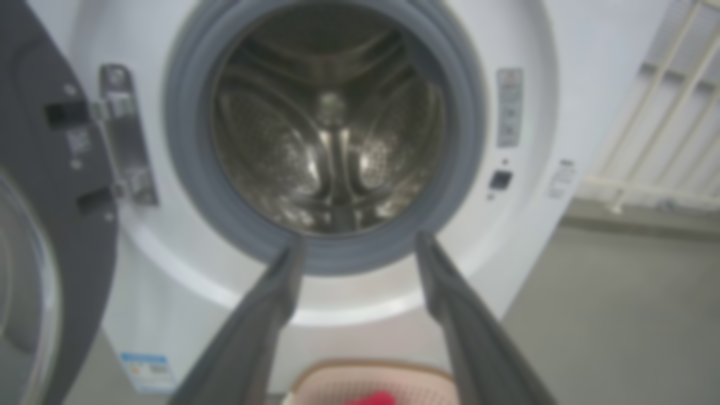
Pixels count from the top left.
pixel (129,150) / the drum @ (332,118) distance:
17 inches
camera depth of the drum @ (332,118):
25 inches
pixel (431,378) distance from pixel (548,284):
30 inches
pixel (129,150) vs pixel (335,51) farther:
Pixel (335,51)
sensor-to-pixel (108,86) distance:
10 inches
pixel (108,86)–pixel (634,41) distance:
20 inches
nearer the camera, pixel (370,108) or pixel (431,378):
Pixel (431,378)
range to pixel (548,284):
39 inches
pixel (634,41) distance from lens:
10 inches
